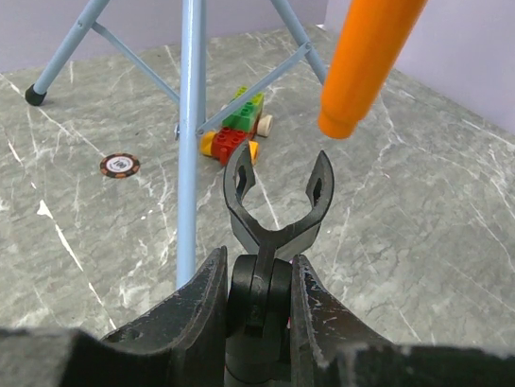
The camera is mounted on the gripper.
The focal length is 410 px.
Is the gripper's horizontal pixel coordinate smaller or larger than the poker chip at pixel (119, 166)'s, when x is measured from the right edge of the camera image? Smaller
For a person facing the camera, which one is on their left, the small colourful toy car at pixel (248, 123) or the poker chip at pixel (119, 166)? The small colourful toy car
